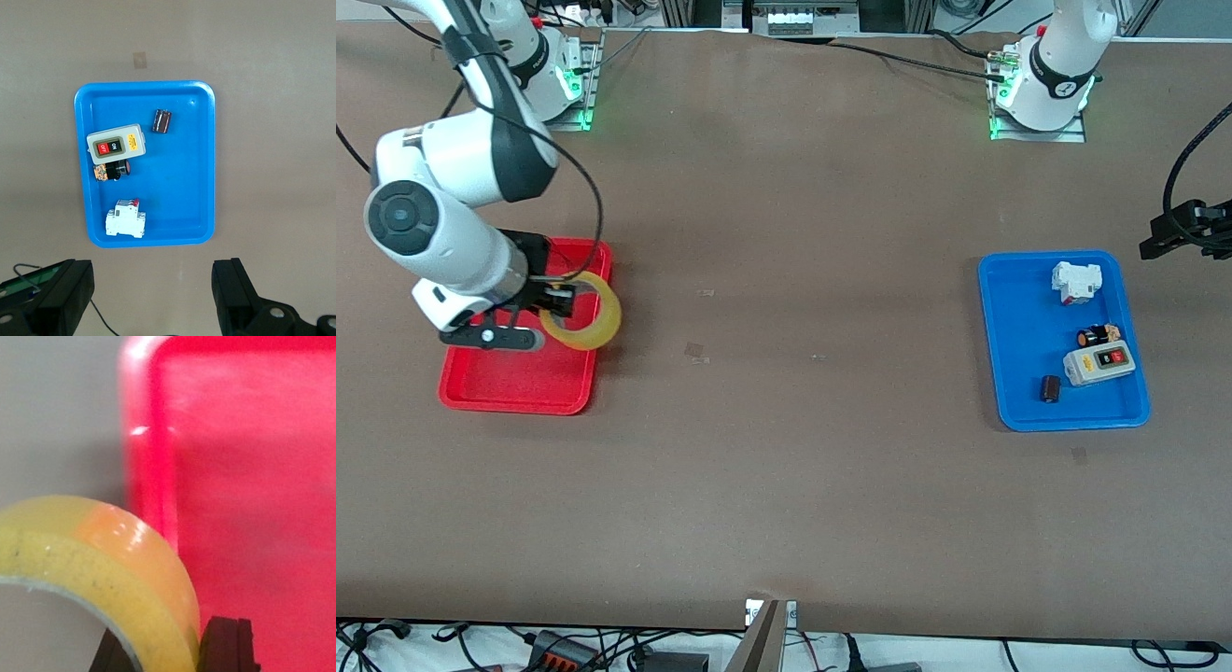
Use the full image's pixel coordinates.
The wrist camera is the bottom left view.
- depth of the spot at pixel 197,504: 321 mm
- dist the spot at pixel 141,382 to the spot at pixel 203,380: 47 mm
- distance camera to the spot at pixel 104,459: 319 mm
